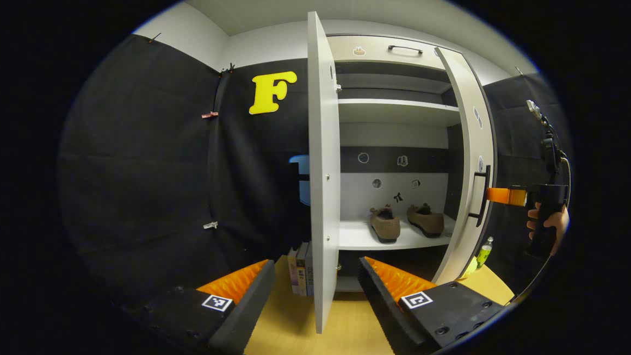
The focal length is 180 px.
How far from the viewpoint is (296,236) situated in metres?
1.00

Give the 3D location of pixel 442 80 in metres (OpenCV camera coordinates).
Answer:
(0.497, -0.435, 0.435)

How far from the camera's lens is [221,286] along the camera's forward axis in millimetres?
81

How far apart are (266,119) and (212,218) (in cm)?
74.1

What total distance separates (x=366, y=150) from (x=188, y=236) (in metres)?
0.97

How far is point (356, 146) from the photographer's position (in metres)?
0.68

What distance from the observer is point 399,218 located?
2.077 ft

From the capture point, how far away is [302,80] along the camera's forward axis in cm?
93.7

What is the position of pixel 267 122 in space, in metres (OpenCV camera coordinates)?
(-0.284, -0.370, 0.957)

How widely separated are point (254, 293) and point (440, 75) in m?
0.79

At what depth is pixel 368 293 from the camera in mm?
99

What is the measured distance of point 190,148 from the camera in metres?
0.73

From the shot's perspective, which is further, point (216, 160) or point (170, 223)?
point (216, 160)

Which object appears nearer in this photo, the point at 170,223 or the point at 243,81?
the point at 170,223

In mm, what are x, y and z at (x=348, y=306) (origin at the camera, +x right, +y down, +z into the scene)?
(127, 547, 471)

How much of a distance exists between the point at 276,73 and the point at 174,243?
1267mm

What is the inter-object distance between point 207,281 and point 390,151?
1229mm

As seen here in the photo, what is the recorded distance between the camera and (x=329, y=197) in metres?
0.25

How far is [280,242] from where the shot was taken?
99.9 centimetres

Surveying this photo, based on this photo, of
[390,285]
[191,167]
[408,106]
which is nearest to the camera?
[390,285]

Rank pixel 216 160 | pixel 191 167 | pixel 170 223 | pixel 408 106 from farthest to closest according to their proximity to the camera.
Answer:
pixel 216 160
pixel 191 167
pixel 170 223
pixel 408 106

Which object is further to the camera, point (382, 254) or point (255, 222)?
point (255, 222)

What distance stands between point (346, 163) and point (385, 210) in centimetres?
26.0
